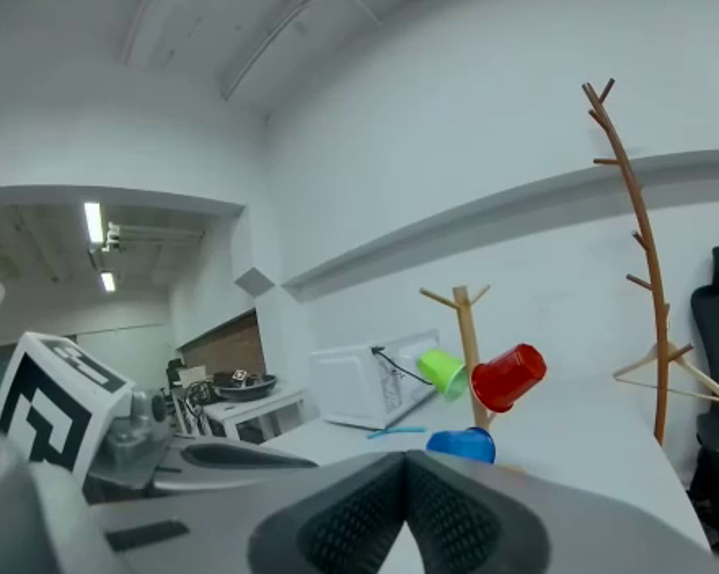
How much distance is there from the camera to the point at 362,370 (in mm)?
650

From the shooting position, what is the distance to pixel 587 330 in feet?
2.240

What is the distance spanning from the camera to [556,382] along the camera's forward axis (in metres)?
0.629

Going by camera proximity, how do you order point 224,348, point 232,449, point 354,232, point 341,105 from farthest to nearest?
point 224,348
point 341,105
point 354,232
point 232,449

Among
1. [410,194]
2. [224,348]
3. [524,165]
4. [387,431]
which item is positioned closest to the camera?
[387,431]

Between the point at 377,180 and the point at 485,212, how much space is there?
1.839 ft

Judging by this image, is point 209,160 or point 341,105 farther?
point 209,160

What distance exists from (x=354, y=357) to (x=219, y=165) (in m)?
1.891

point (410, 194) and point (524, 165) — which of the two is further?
point (410, 194)

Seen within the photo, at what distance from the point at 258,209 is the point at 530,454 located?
2.120 metres

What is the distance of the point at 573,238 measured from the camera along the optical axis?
74.6 centimetres

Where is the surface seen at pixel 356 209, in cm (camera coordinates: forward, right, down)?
(133.5, -2.3, -41.5)

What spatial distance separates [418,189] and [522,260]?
0.551 meters

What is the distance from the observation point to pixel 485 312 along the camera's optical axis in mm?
978

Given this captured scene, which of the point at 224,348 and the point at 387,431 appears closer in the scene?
the point at 387,431

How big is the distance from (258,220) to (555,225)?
1871mm

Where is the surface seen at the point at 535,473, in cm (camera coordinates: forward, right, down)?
(27.1, 28.6, 30.8)

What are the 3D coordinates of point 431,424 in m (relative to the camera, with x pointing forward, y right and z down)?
(0.597, 0.192, 0.383)

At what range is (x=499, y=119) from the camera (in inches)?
33.04

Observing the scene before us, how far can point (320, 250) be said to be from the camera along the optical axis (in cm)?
153.0

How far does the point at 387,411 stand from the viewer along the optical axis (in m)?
0.630

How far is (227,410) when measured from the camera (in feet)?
3.990

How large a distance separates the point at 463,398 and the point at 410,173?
100.2 centimetres
